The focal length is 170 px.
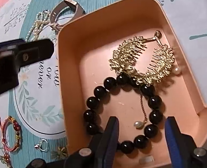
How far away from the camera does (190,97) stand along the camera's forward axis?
0.155 metres

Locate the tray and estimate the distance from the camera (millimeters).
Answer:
(114, 12), 187 millimeters

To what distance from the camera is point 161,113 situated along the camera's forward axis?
156 millimetres

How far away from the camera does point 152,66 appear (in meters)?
0.180

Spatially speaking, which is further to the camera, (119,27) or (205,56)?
(119,27)

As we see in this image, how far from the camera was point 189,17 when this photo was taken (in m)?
0.181

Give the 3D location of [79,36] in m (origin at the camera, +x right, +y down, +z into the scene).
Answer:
(-0.035, -0.063, 0.214)

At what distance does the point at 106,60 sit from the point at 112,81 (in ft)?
0.122

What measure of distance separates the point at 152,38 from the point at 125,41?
3.4 cm

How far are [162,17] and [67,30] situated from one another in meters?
0.119

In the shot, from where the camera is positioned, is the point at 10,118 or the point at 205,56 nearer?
the point at 205,56

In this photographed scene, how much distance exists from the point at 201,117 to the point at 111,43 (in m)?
0.145

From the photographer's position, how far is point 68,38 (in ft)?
0.683

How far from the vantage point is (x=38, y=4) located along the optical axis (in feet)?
1.100

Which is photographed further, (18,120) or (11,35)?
(11,35)

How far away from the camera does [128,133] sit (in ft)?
0.571

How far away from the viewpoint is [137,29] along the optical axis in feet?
0.664

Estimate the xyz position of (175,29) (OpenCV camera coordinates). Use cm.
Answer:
(8.9, -7.1, 18.6)
